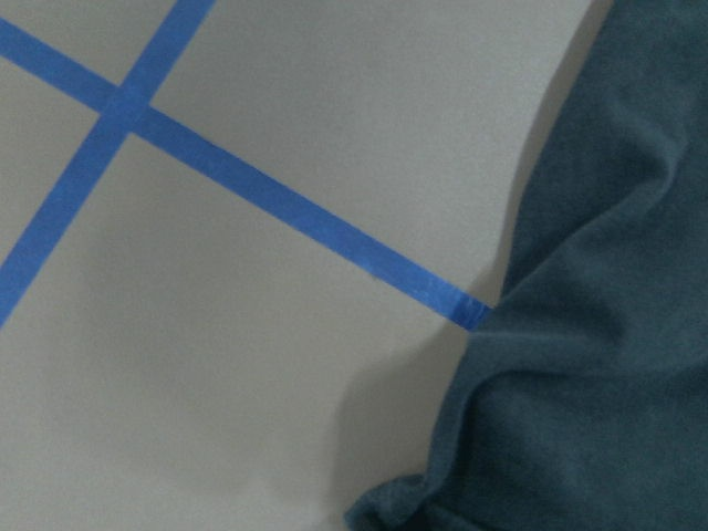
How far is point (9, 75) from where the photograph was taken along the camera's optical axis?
0.164 metres

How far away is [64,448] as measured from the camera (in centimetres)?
16.3

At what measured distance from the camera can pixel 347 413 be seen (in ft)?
0.572

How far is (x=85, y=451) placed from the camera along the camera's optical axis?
0.164m

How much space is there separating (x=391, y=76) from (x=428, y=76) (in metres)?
0.014

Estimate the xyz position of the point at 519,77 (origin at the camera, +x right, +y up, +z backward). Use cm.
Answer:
(5.9, 6.9, -18.6)

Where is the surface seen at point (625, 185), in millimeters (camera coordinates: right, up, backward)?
(95, 29, -180)

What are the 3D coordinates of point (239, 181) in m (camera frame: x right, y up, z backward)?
(-0.038, 0.029, -0.172)

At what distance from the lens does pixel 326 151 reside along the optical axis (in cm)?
17.5

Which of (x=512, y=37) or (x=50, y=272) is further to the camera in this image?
(x=512, y=37)

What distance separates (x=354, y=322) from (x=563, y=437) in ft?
0.257

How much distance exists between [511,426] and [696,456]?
71 millimetres

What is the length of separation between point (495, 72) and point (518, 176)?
3.8 cm

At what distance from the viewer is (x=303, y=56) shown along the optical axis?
17.6 centimetres

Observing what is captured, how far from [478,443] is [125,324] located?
122 millimetres

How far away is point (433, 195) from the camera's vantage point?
0.179m

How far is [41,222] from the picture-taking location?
0.165 m

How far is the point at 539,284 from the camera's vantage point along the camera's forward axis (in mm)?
175

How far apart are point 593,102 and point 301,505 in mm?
173
